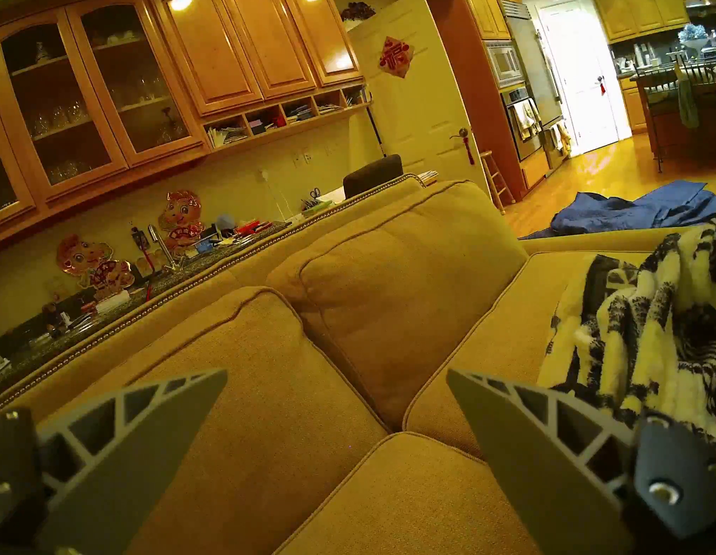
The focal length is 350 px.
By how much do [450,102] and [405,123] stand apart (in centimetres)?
39.5

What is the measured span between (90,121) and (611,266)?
196.0 centimetres

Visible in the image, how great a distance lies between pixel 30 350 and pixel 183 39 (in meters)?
1.699

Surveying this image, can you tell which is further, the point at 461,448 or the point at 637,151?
the point at 637,151

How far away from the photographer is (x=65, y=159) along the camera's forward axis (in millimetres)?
1322

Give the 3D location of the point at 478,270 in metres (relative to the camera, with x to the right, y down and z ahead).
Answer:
(0.253, -0.014, 0.717)

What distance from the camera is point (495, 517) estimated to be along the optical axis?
1.001 ft

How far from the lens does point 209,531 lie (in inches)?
13.42

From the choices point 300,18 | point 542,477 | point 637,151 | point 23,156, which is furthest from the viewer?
point 637,151

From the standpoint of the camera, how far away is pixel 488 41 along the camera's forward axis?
305.3cm

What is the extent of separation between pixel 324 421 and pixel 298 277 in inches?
9.46

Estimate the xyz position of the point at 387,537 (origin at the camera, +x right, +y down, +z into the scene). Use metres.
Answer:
(0.033, 0.266, 0.324)

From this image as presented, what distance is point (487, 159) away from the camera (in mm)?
3311

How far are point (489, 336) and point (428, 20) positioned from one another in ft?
8.630

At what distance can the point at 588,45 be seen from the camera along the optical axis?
154.21 inches

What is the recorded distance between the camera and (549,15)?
3.906 m

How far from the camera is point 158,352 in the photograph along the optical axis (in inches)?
17.47

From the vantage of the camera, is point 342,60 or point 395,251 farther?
point 342,60

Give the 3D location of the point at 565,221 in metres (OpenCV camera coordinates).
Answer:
(1.494, -0.399, 2.414)

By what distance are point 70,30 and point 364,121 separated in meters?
2.135

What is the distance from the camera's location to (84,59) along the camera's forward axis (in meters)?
1.294

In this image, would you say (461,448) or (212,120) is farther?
(212,120)

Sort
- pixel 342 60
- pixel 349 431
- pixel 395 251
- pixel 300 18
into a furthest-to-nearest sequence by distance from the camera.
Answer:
pixel 342 60, pixel 300 18, pixel 395 251, pixel 349 431
